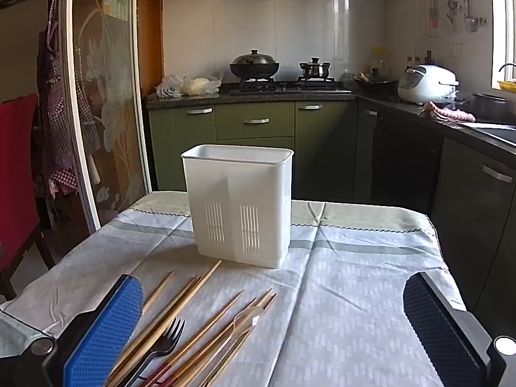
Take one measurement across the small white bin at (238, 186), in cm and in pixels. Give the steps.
Actual span ≈ 16.5 cm
Opposite edges: (233, 260), (238, 145)
Apparent span = sqrt((238 - 233)^2 + (260 - 145)^2) = 115 px
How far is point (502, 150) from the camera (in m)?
0.76
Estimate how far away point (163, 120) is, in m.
1.80
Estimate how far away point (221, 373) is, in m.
0.28
